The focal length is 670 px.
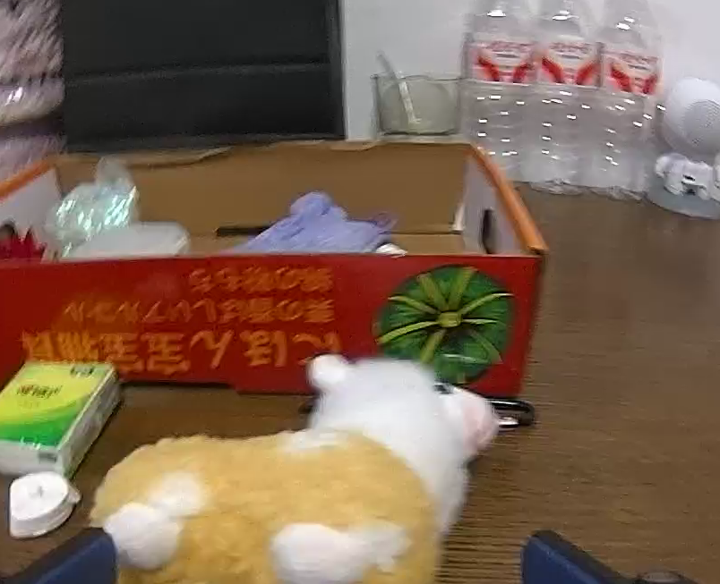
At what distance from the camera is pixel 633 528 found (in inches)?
8.75

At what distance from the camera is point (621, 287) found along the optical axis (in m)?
0.43

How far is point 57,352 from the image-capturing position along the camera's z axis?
0.976 feet

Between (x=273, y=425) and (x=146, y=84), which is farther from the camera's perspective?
(x=146, y=84)

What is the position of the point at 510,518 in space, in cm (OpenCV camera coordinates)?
(5.6, 8.1, 23.0)

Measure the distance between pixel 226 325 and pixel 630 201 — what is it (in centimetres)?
48.2

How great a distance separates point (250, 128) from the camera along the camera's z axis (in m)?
0.57

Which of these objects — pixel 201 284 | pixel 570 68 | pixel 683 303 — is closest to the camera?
pixel 201 284

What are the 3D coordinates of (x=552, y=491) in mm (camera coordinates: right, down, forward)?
(76, 76, 244)

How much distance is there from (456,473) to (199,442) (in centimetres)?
7.9

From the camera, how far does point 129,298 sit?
0.926 feet

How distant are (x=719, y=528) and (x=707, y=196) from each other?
485 mm

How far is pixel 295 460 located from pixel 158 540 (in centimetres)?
4.2

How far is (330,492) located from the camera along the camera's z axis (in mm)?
162

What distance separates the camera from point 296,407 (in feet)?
0.97

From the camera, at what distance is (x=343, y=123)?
0.58 metres

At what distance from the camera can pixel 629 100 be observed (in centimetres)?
58.7

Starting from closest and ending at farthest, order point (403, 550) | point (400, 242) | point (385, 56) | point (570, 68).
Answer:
point (403, 550) < point (400, 242) < point (570, 68) < point (385, 56)

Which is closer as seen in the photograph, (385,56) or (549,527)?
(549,527)

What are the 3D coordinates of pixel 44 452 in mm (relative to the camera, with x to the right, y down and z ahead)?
(-126, 62, 239)

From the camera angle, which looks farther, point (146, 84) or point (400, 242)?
point (146, 84)

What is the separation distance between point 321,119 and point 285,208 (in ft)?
0.36

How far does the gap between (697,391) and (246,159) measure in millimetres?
345
